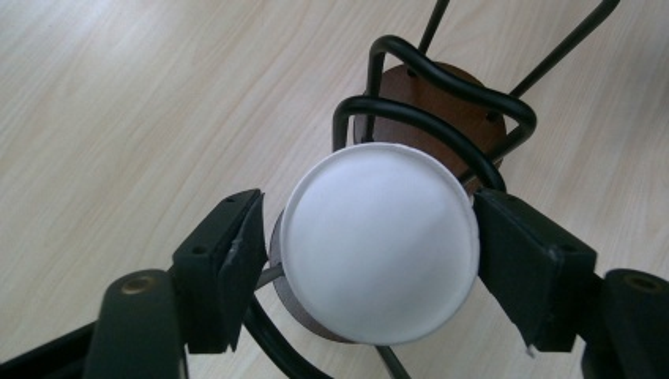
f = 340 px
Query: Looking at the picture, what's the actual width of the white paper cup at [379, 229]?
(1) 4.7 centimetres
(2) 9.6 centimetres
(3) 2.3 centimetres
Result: 1
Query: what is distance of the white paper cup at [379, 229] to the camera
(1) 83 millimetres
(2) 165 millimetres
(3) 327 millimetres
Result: 1
